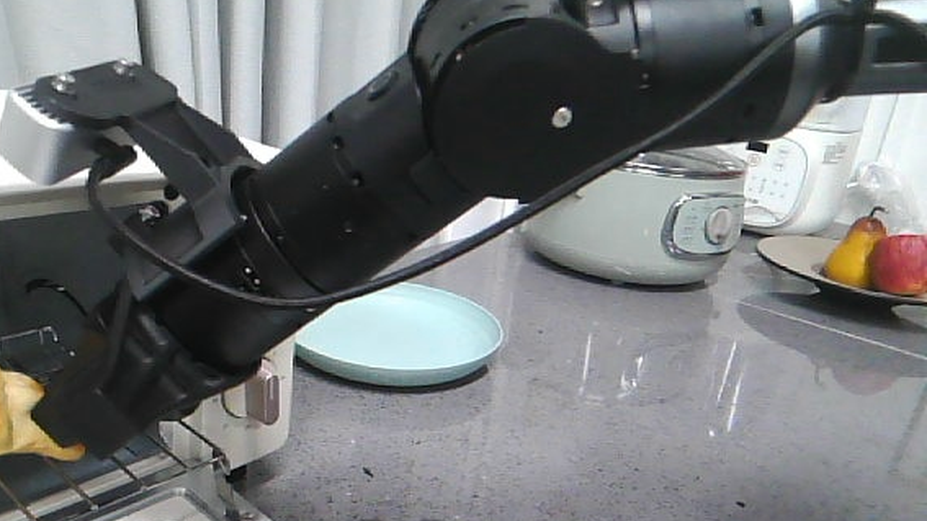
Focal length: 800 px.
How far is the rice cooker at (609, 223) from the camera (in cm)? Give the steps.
Actual span ~ 24.0 cm
Edges: (520, 231), (742, 213)
Span in the image = sqrt((742 - 520)**2 + (231 - 213)**2) = 223 px
Depth = focal length * actual span / span in the image = 800 * 24.0 / 223 = 86.1 cm
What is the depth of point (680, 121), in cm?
23.8
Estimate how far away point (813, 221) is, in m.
1.131
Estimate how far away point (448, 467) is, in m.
0.528
